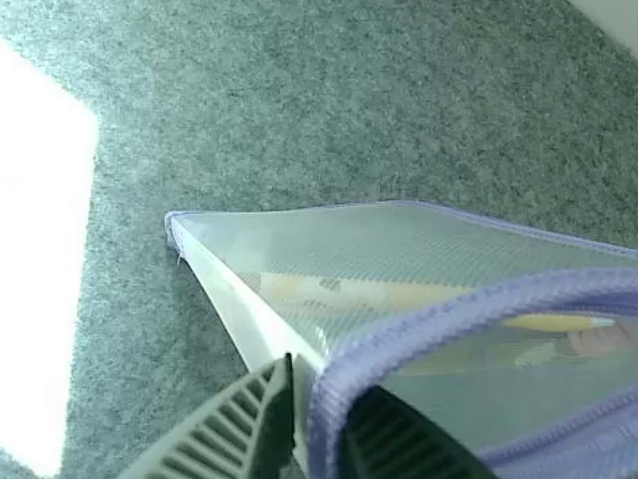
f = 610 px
Checking: how far is the point at x=276, y=154 from my camera right now?
a: 17.2 centimetres
b: 32.1 centimetres
c: 60.0 centimetres
d: 9.2 centimetres
Answer: b
Need depth of the point at x=453, y=475 from the camera.
a: 12.5 centimetres
b: 17.6 centimetres
c: 8.9 centimetres
Answer: c
the depth at the point at x=212, y=2?
a: 19.5 centimetres
b: 34.1 centimetres
c: 11.1 centimetres
Answer: b
Estimate the distance from the camera to the point at x=341, y=180.
a: 63.8 centimetres
b: 8.6 centimetres
c: 32.7 centimetres
d: 16.7 centimetres
Answer: c
